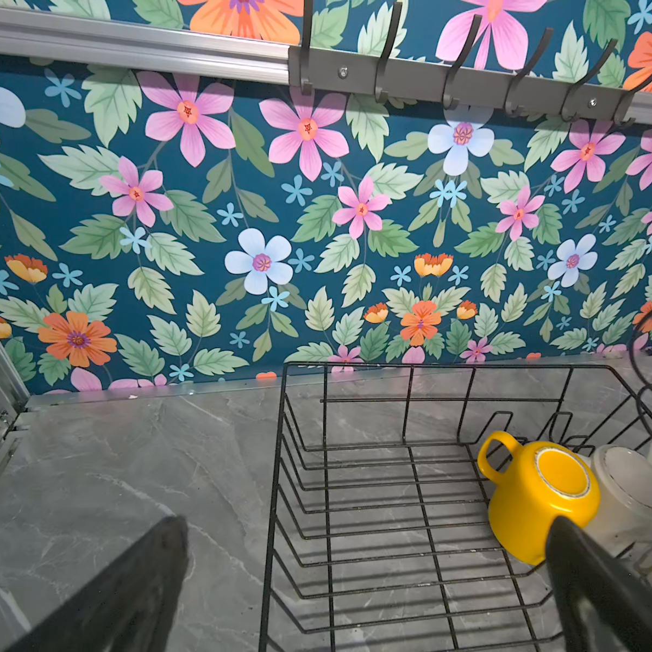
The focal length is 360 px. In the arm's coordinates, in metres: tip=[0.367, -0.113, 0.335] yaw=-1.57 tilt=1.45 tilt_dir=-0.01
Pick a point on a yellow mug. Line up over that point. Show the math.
Yellow mug: at (549, 485)
Where the gripper would land: below the image
Error right in the image ≈ 0.194 m
Error up in the image ≈ 0.154 m
Image right, in the arm's axes = (cos(yaw), sin(yaw)) = (cos(-1.57), sin(-1.57)) = (0.001, -1.000)
Image up, in the arm's axes = (-sin(yaw), cos(yaw)) = (1.000, 0.001)
Move = error right × image right + error up × image up = 0.194 × (0.001, -1.000) + 0.154 × (1.000, 0.001) = (0.154, -0.194) m
New position = tip + move = (0.367, -0.113) + (0.154, -0.194) = (0.521, -0.307) m
Length of the move = √(0.154² + (-0.194)²) = 0.248 m
Lined up to begin with (within 0.02 m)? 0.248 ≥ 0.02, so no
